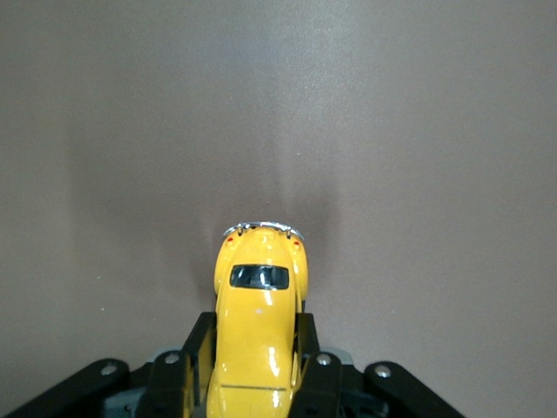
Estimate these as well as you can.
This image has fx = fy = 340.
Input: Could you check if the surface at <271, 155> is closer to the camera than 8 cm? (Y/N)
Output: N
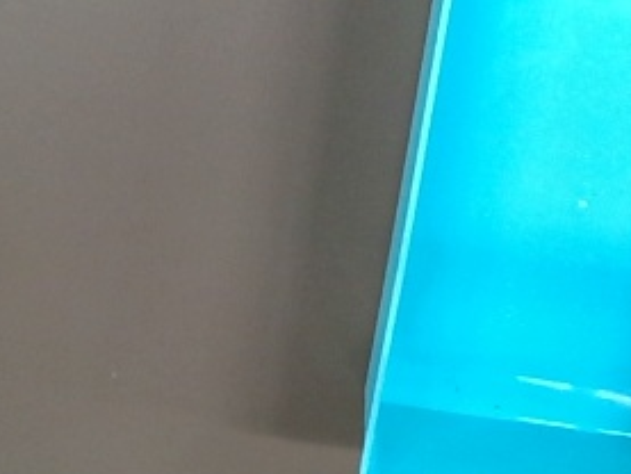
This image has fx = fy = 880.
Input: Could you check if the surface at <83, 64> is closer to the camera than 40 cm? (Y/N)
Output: N
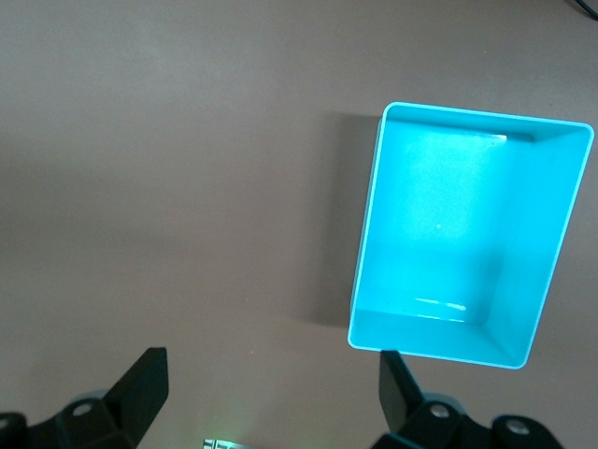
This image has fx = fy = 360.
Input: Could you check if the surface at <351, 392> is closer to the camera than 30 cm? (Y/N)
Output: N
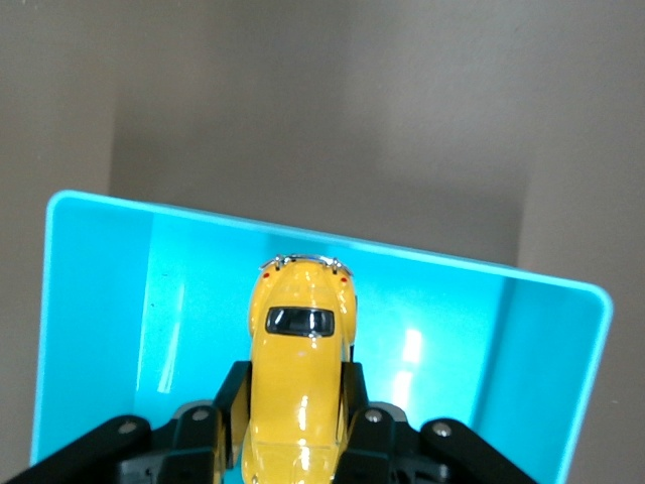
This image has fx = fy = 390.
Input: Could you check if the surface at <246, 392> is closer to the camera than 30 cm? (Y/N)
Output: Y
